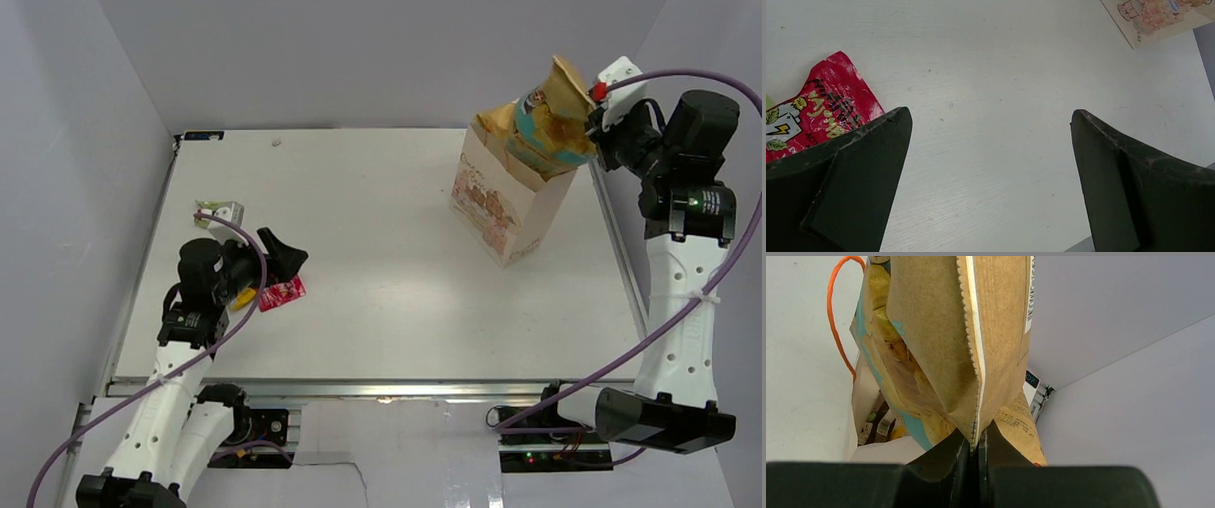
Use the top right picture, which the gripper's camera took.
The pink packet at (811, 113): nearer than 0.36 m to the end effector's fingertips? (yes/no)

Yes

